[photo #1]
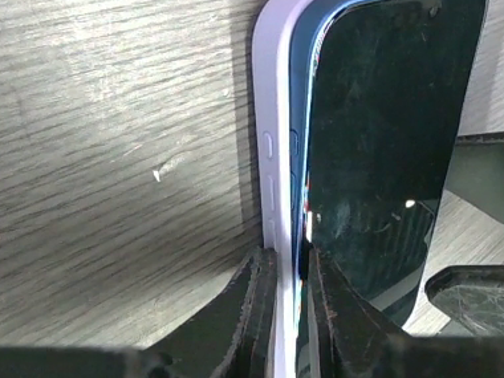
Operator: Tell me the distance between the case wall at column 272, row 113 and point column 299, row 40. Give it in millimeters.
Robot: approx. 18 mm
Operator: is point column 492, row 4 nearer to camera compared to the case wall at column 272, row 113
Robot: no
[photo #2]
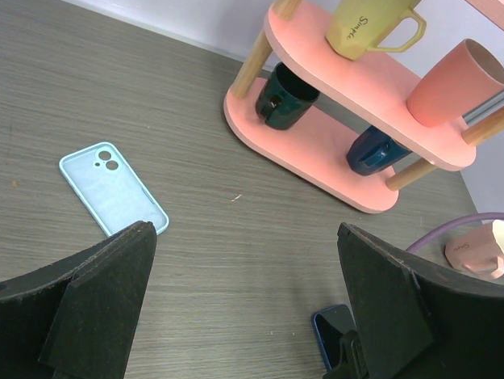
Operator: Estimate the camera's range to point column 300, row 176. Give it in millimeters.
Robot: approx. 580 mm
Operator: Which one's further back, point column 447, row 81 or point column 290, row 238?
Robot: point column 290, row 238
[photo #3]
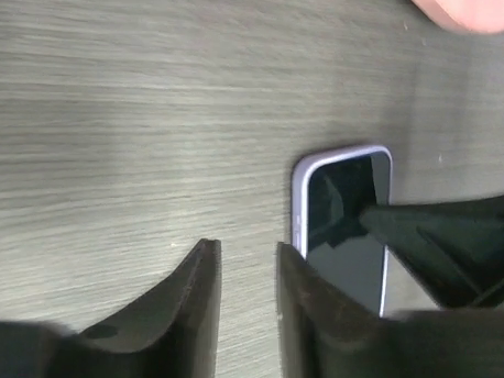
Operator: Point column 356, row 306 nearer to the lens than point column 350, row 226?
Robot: yes
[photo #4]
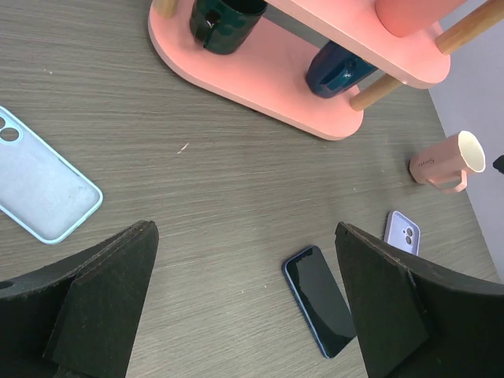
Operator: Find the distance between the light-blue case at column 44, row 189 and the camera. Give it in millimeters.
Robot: approx. 319 mm
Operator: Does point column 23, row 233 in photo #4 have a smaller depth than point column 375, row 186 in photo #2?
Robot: yes
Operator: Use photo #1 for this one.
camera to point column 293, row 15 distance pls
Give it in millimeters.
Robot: approx. 112 mm
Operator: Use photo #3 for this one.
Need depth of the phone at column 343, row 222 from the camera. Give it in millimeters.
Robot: approx. 270 mm
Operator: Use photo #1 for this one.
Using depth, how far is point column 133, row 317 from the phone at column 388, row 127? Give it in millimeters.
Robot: approx. 82 mm
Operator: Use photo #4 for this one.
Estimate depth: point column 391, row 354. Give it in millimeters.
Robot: approx. 91 mm
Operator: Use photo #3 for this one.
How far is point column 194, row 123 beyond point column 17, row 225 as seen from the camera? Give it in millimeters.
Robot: approx. 32 mm
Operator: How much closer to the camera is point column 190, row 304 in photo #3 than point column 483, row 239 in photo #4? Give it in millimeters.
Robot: 606 mm
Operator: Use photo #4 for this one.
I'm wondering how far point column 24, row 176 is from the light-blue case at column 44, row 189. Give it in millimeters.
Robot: approx. 21 mm
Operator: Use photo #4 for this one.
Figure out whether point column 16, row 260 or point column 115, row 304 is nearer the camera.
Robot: point column 115, row 304
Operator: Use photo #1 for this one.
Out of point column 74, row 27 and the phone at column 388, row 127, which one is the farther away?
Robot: the phone at column 388, row 127
